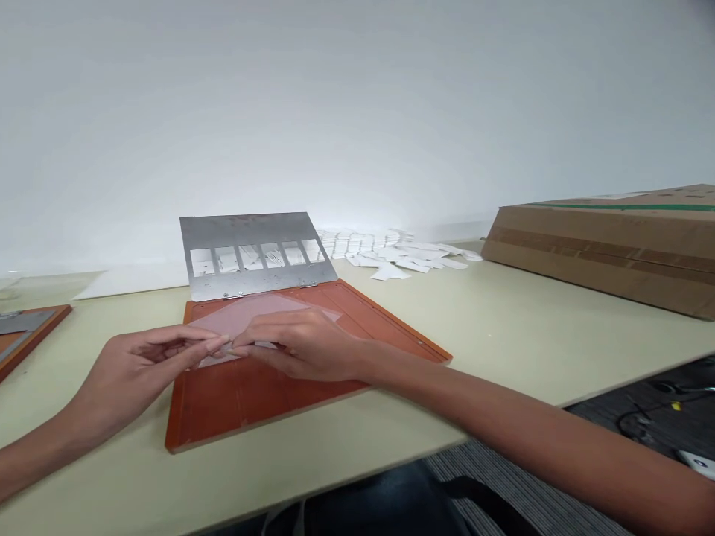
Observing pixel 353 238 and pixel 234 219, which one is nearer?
pixel 234 219

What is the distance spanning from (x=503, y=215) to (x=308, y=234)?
492mm

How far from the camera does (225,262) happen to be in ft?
1.885

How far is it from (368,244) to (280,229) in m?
0.298

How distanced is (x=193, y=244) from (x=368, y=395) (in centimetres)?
42.9

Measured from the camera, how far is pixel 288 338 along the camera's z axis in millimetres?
187

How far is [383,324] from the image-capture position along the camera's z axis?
0.367 m

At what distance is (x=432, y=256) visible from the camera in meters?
0.722

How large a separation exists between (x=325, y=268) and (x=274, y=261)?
153 millimetres

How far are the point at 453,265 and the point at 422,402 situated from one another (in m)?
0.512

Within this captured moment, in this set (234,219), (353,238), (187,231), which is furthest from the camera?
(353,238)

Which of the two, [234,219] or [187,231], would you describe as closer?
[187,231]

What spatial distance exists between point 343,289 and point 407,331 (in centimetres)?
15.7

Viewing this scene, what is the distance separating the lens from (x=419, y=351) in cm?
31.9

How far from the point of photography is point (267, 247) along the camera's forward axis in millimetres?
604

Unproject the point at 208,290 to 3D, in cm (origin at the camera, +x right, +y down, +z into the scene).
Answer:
(-26.1, 5.3, 36.6)

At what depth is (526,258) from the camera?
67.7 cm

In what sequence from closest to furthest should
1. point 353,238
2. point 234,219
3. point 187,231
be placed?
point 187,231
point 234,219
point 353,238

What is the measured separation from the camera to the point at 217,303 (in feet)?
1.191

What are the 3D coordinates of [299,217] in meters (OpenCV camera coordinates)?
(-0.135, -0.159, 0.532)

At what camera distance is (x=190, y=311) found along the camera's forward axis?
0.327 meters

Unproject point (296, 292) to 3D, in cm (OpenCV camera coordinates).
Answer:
(-11.5, 6.2, 43.2)

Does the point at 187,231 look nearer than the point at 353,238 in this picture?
Yes
